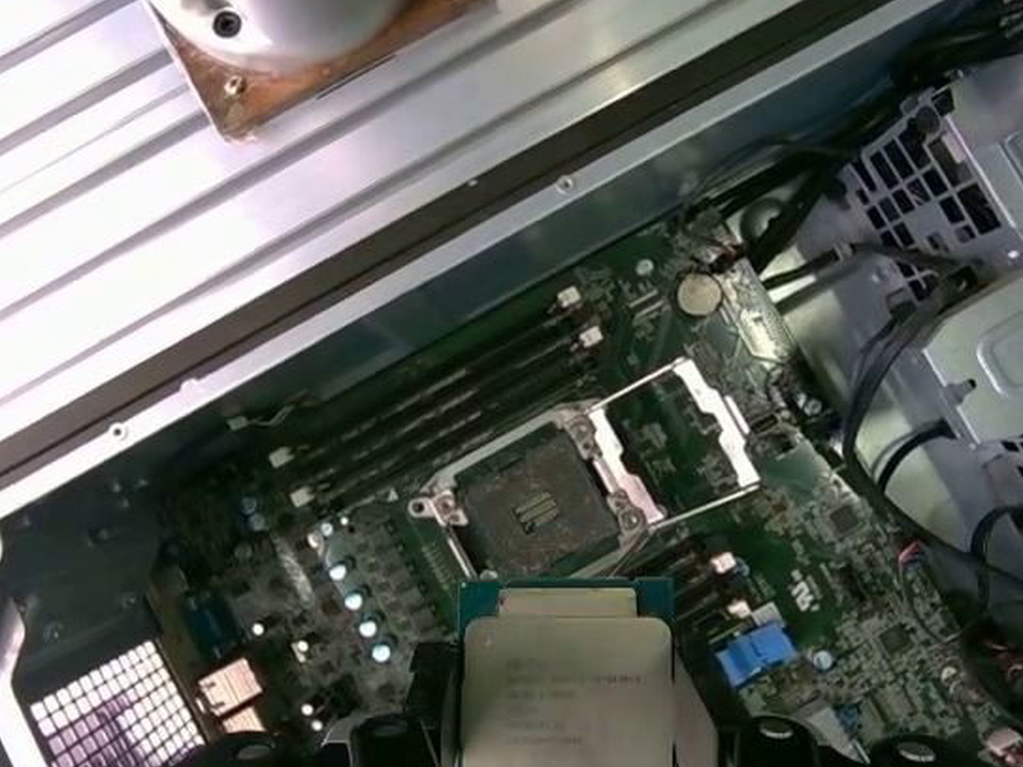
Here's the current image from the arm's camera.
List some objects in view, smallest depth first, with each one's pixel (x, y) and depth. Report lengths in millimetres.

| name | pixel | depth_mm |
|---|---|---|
| black memory slot | [690, 617] | 334 |
| black memory slot | [688, 598] | 335 |
| black memory slot | [675, 556] | 336 |
| black memory slot | [679, 566] | 337 |
| black memory slot | [409, 456] | 345 |
| black memory slot | [541, 328] | 345 |
| black memory slot | [426, 426] | 345 |
| black memory slot | [453, 398] | 346 |
| green computer motherboard | [628, 409] | 346 |

